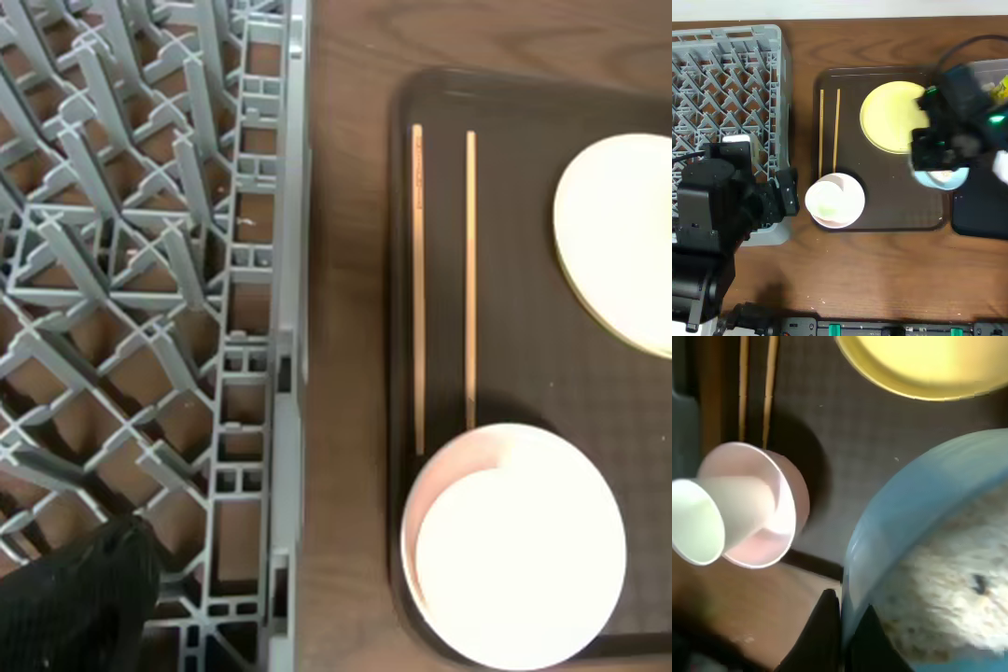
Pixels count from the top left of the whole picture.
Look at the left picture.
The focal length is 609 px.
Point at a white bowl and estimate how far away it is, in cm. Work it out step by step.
Location: (516, 547)
Opposite edges: (400, 547), (625, 547)
Span in pixels = 625 − 400 = 225 px
Actual span ≈ 11.7 cm
Distance from the camera = focal length × actual span / span in pixels = 609 × 11.7 / 225 = 31.7 cm
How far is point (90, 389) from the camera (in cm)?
31.8
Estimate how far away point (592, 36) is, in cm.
52.2
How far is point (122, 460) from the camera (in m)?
0.33
